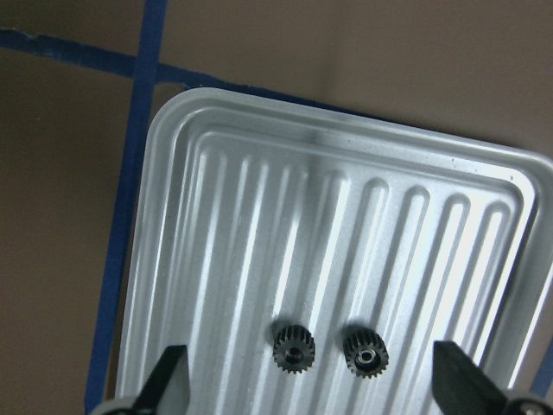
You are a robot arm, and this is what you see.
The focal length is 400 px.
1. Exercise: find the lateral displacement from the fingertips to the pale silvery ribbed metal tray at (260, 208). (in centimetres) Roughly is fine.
2 cm to the left.
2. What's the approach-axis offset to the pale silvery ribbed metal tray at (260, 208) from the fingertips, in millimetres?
45 mm.
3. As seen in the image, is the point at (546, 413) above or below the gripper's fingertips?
Below.
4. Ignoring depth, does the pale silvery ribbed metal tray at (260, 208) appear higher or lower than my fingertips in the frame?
Higher.
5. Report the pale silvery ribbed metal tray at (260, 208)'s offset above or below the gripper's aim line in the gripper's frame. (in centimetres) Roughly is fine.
5 cm up.
